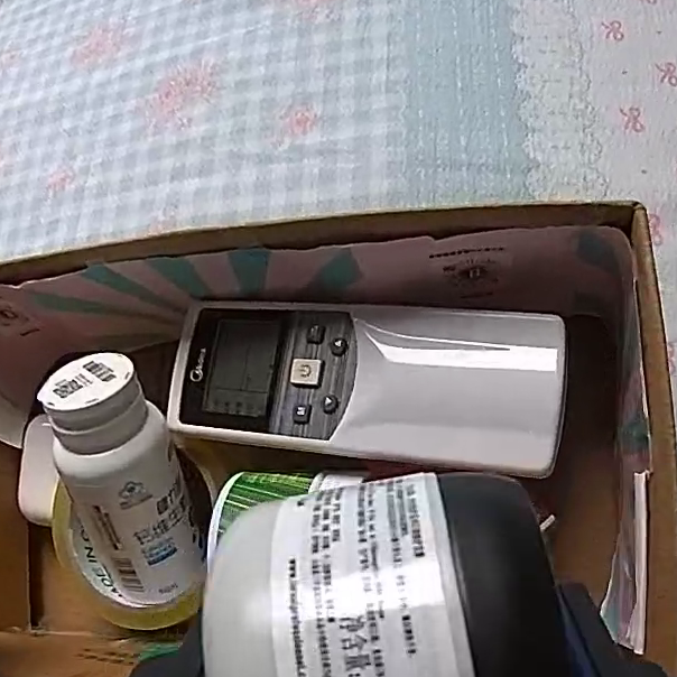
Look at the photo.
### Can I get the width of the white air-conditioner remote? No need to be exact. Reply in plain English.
Around 56 millimeters, I'd say.

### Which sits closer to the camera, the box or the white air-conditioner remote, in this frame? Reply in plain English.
The white air-conditioner remote is closer to the camera.

